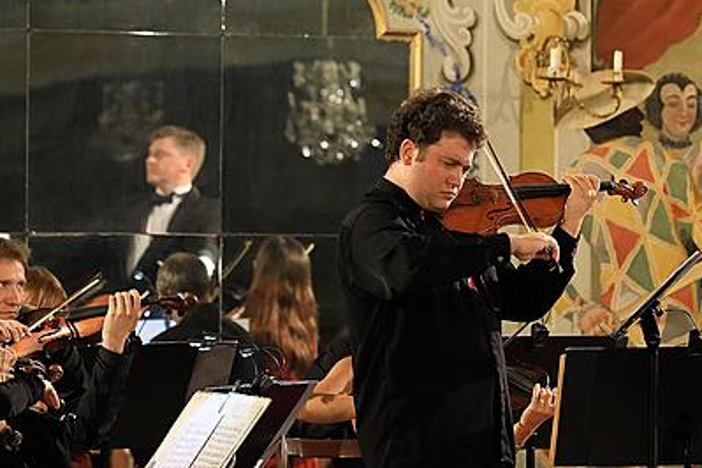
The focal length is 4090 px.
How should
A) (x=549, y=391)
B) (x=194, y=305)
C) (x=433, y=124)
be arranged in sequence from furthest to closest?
1. (x=194, y=305)
2. (x=549, y=391)
3. (x=433, y=124)

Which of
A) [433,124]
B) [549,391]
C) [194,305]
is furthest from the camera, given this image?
[194,305]

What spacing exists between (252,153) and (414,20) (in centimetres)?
90

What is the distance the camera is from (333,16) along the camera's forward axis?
17053 mm

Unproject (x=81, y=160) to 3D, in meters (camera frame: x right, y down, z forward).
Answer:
(-1.10, -0.30, 16.74)

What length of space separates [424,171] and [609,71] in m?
7.35

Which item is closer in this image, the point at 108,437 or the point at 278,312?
the point at 108,437

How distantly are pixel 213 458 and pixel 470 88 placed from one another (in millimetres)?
6318

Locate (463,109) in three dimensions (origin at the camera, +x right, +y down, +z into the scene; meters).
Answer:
(0.27, -0.29, 9.67)

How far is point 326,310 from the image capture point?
1686 cm

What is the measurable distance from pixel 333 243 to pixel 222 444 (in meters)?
5.97

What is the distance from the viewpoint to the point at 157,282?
54.6 ft

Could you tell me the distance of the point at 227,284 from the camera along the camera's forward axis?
16790mm

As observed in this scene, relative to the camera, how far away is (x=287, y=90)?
17.0 metres

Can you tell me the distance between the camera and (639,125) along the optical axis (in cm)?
1718

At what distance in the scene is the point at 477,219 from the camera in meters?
11.7

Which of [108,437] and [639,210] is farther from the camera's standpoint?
[639,210]

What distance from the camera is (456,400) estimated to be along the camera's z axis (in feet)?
31.3

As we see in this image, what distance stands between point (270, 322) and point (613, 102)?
5.69 ft

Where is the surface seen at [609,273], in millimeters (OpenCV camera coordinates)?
(1084, 166, 17147)

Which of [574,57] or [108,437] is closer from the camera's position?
[108,437]

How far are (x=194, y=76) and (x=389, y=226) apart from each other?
24.5 ft

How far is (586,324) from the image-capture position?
1706 centimetres
